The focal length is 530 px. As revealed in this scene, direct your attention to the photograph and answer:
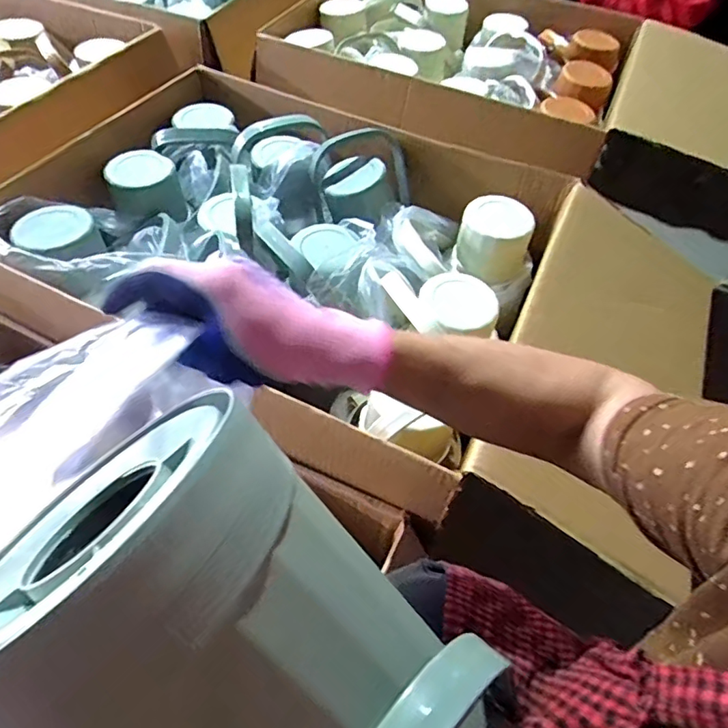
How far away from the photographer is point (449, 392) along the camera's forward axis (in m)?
0.362

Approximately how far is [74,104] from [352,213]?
54.3cm

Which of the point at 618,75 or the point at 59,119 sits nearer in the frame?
the point at 59,119

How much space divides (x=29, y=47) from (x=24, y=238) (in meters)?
0.588

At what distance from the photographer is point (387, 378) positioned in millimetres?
348

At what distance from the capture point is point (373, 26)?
125.8 cm

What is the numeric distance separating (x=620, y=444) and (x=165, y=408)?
11.61 inches

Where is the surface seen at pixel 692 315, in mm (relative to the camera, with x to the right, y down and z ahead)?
(554, -82, 896)

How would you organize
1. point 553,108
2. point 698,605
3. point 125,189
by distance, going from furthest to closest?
point 553,108
point 125,189
point 698,605

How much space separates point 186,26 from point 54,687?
4.164 ft

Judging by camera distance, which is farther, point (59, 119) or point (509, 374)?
point (59, 119)

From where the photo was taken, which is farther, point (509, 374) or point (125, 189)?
point (125, 189)

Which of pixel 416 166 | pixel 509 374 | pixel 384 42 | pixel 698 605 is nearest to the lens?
pixel 698 605

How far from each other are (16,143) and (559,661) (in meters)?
1.016

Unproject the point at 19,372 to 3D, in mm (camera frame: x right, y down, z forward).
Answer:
(-189, 5, 292)

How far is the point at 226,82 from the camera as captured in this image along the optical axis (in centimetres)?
95.7

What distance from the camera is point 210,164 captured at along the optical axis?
2.750ft

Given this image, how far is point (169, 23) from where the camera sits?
3.703 feet

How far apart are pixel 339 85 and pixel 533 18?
2.061ft

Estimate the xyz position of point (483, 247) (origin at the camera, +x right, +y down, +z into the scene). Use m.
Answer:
(0.173, -0.169, 0.772)

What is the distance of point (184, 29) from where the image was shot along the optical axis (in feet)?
3.672

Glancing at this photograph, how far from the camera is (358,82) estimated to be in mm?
1036

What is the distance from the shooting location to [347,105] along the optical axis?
1073 mm
